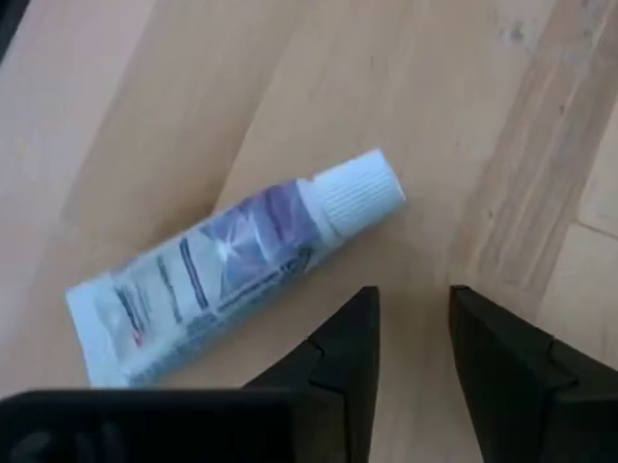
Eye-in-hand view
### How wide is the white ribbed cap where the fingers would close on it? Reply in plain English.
It measures about 1.9 cm.

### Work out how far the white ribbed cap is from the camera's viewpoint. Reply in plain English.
10.0 cm, roughly.

